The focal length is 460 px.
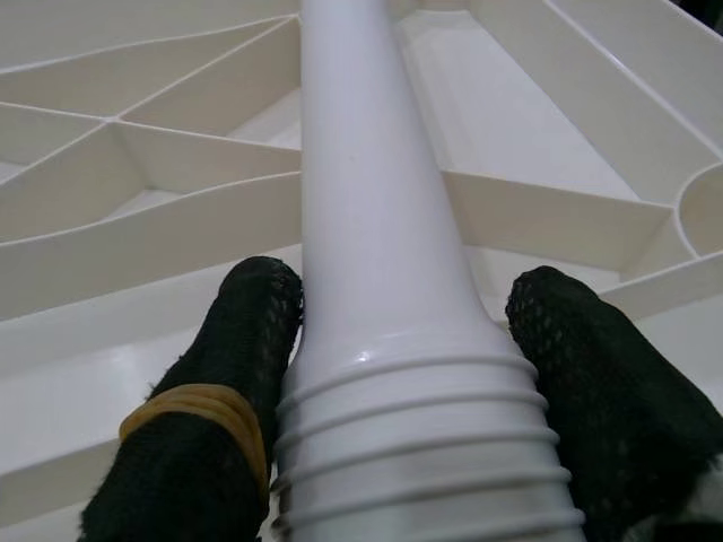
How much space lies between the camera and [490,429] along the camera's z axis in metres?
0.06

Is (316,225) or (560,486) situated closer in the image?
(560,486)

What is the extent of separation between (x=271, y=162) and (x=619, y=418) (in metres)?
0.14

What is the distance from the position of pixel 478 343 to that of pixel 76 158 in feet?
0.54

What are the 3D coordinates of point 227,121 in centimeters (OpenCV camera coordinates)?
(-6.6, -6.7, 21.8)

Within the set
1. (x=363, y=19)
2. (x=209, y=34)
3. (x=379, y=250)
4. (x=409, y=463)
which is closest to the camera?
(x=409, y=463)

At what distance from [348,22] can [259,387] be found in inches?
5.39

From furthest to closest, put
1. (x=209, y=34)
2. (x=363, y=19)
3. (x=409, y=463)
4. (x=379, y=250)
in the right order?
(x=209, y=34)
(x=363, y=19)
(x=379, y=250)
(x=409, y=463)

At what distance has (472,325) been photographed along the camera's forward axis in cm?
7.6

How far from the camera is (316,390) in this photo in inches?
2.69

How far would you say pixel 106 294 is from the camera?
0.520 ft

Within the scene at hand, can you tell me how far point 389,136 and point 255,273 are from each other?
52mm

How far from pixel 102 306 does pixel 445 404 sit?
13.6 cm

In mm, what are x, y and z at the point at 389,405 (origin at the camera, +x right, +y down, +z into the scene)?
(3, 20, 64)

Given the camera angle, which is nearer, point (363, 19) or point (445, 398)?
point (445, 398)

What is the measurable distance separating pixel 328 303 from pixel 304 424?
2.5 centimetres

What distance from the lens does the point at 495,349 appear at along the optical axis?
0.236ft

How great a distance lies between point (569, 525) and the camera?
61 mm

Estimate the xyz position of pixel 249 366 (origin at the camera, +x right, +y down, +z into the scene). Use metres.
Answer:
(-0.017, 0.015, 0.065)

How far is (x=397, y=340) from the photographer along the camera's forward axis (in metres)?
0.07

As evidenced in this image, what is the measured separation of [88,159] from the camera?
0.17m

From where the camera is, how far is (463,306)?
8.1cm
